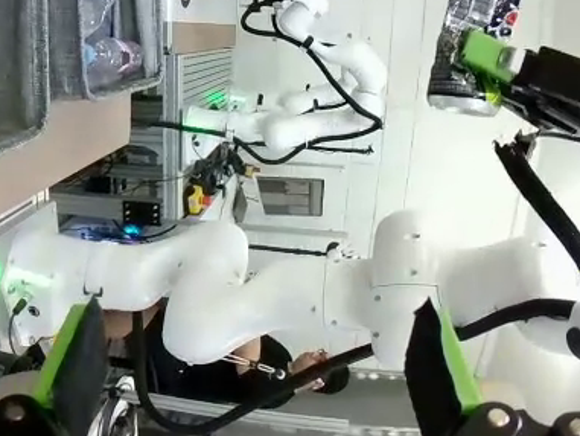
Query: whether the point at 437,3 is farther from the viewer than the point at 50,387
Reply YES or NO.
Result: YES
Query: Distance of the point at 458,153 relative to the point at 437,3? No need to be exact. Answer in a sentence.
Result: The segment joining the point at 437,3 and the point at 458,153 has a length of 1.0 meters.
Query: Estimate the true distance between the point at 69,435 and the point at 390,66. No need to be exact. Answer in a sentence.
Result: A straight line from the point at 69,435 to the point at 390,66 would be 3.5 meters long.
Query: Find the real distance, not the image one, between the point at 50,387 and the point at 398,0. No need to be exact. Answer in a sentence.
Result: The real-world distance between the point at 50,387 and the point at 398,0 is approximately 3.6 meters.
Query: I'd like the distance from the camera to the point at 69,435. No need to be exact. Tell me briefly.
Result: The depth of the point at 69,435 is 0.1 meters.
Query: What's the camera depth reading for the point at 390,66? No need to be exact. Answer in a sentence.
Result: Seen from the camera, the point at 390,66 lies at a depth of 3.4 meters.
